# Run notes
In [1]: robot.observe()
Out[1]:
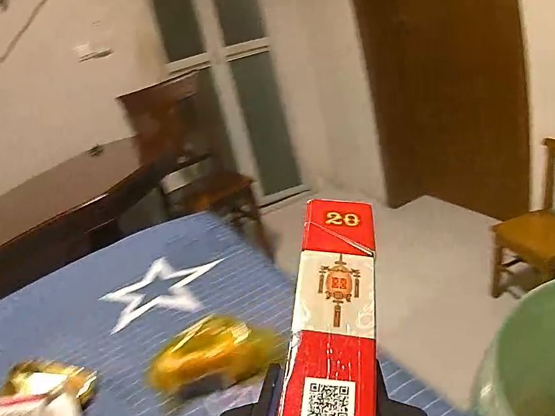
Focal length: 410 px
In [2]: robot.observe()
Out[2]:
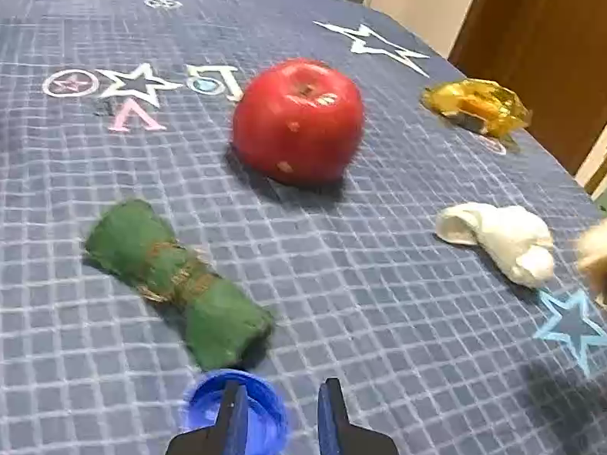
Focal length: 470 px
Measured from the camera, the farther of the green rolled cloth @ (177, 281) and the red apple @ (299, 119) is the red apple.
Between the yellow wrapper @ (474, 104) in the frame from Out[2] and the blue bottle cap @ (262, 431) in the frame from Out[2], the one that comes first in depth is the blue bottle cap.
